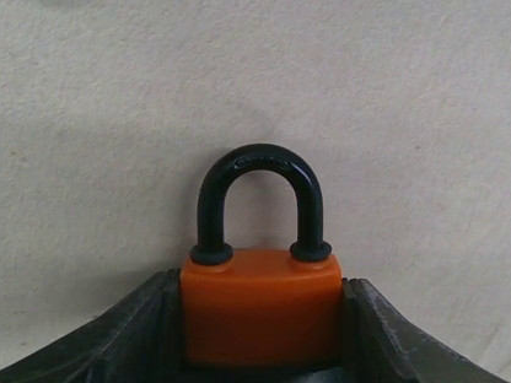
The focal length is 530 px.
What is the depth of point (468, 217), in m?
0.184
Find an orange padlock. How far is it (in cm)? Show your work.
Location: (259, 294)
Endpoints: (181, 282), (340, 282)
Apparent span = 340 - 181 = 159 px
Real span ~ 4.1 cm
Distance from the camera = focal length * real span / apparent span = 530 * 4.1 / 159 = 13.7 cm
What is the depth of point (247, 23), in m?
0.135
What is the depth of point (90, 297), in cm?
14.6
